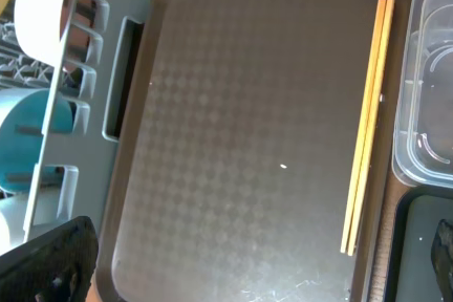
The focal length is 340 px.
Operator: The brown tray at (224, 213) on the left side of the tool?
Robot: yes
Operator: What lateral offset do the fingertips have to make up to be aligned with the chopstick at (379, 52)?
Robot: 0.109 m to the right
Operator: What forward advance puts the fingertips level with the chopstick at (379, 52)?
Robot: 0.243 m
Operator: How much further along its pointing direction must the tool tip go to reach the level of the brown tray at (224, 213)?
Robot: 0.209 m
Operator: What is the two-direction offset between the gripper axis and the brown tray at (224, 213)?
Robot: 0.038 m to the left, 0.159 m down
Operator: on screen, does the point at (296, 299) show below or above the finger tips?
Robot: below
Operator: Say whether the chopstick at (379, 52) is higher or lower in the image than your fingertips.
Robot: higher
